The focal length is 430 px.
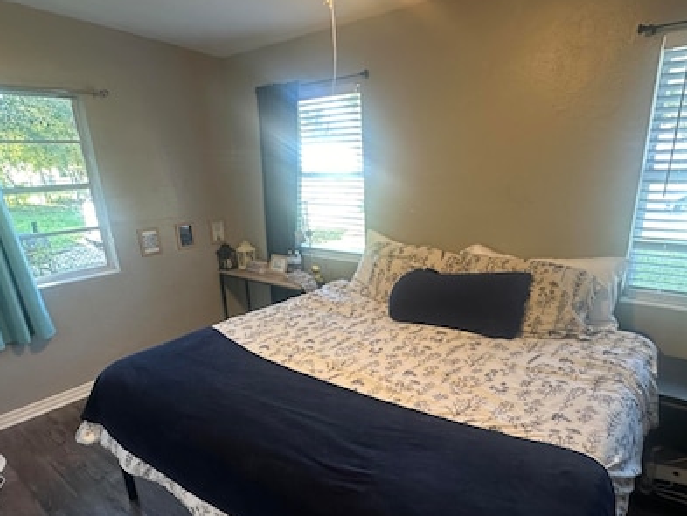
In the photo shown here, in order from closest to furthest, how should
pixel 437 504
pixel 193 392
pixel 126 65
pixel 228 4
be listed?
pixel 437 504
pixel 193 392
pixel 228 4
pixel 126 65

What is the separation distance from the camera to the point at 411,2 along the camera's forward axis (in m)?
2.67

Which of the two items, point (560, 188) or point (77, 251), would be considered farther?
point (77, 251)

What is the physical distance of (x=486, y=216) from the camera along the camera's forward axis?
8.40 feet

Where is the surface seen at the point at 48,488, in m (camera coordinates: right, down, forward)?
(-1.45, 1.15, 2.05)

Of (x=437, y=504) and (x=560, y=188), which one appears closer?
(x=437, y=504)

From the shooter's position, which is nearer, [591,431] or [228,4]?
[591,431]

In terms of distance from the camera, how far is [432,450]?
1187 mm

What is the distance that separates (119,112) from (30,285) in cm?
130

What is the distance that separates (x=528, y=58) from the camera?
233cm

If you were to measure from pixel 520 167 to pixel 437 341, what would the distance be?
1.10 meters

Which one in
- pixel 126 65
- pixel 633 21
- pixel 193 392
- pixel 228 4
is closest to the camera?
pixel 193 392

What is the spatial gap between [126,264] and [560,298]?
2.89 m

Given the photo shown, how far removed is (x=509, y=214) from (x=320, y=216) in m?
1.46

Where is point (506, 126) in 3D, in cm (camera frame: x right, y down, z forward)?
(89, -68, 243)

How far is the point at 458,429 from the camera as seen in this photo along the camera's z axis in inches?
50.7

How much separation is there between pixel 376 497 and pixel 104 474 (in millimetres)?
1789

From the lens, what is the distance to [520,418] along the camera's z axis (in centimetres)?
134

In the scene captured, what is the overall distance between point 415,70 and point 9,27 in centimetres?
231

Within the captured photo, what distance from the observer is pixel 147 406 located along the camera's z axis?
61.5 inches

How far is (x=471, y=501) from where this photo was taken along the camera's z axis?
98 centimetres

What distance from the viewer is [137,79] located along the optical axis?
325 centimetres

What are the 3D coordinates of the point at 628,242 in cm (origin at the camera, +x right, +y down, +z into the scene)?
(141, -6, 211)
